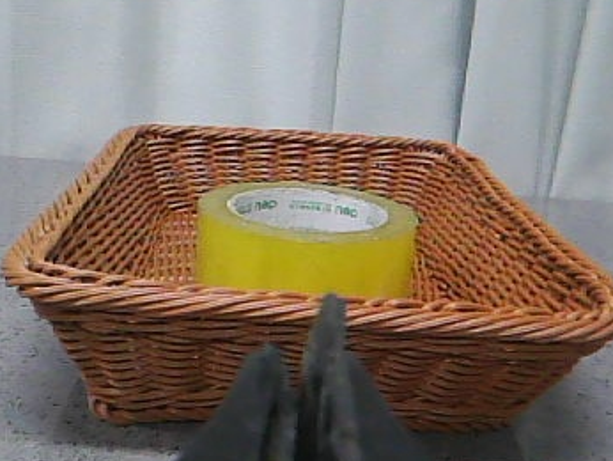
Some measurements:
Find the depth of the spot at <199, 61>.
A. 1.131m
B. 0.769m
B
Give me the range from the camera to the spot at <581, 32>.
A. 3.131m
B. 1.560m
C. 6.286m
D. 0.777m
D
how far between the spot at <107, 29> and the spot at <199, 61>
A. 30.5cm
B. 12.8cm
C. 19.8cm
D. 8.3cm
D
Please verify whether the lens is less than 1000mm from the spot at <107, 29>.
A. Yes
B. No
A
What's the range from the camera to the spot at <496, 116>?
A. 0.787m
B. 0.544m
A
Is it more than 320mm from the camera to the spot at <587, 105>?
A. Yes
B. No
A
